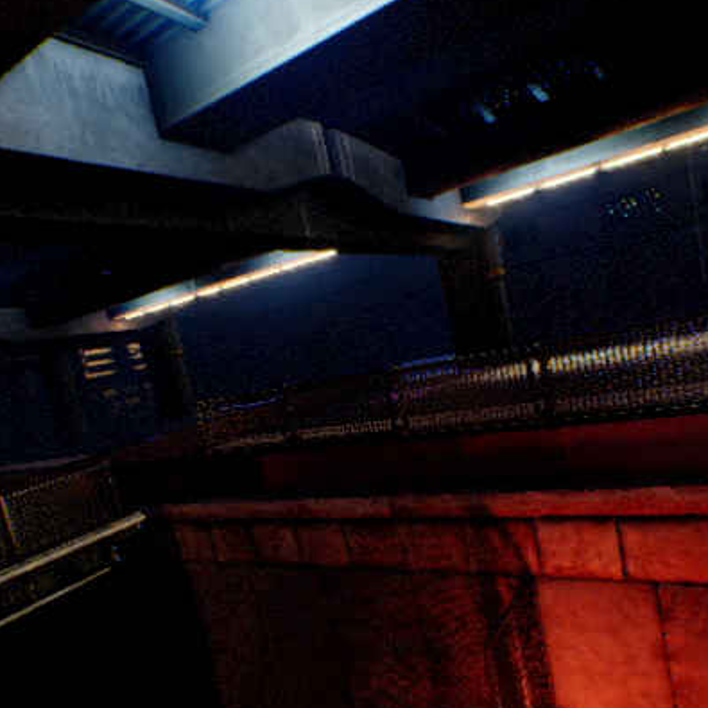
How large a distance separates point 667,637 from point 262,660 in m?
8.43

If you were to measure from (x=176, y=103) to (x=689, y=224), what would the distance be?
109ft

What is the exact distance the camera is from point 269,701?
12.3 m

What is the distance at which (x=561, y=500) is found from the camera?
8.11m

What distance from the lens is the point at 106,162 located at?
36.6 feet

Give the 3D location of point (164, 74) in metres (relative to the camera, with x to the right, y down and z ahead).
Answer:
(-3.70, -5.38, 12.04)

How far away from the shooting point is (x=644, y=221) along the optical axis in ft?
119

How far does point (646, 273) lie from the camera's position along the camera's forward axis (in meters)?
36.6

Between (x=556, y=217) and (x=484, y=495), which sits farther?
(x=556, y=217)

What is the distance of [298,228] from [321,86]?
6713 mm

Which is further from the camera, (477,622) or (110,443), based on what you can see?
(110,443)

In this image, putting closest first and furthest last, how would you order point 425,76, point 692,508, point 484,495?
1. point 692,508
2. point 484,495
3. point 425,76

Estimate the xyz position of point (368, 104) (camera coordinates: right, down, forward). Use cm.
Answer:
(46, -741, 1833)

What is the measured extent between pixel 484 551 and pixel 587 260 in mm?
33508

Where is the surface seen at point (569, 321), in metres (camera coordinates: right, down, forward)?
(14.76, -2.03, 39.35)

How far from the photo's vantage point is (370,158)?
19.8m

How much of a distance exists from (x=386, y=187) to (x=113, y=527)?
1393 cm

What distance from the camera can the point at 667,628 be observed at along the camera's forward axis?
770 cm

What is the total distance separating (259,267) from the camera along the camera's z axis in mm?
32856

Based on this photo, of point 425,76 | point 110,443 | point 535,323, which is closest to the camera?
point 425,76

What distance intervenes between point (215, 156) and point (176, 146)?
1118mm

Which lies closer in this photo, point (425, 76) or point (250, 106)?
point (250, 106)

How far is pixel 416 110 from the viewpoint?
1886cm
